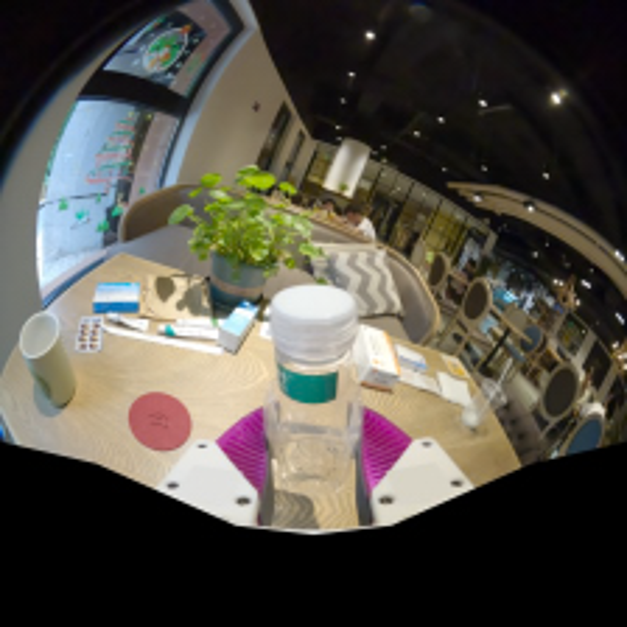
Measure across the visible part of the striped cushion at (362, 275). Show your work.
True size ≈ 36.5 cm
Opposite edges: (357, 252), (372, 315)
Size in pixels = √((372 - 357)² + (315 - 252)²) = 65 px
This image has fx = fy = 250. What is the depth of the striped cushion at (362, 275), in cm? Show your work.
Depth = focal length · true size / size in pixels = 250 · 36.5 / 65 = 140.4 cm
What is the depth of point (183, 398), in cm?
29.0
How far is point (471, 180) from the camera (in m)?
3.727
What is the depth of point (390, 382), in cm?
46.2
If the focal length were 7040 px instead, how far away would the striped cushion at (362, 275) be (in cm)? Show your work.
Depth = focal length · true size / size in pixels = 7040 · 36.5 / 65 = 3953.2 cm
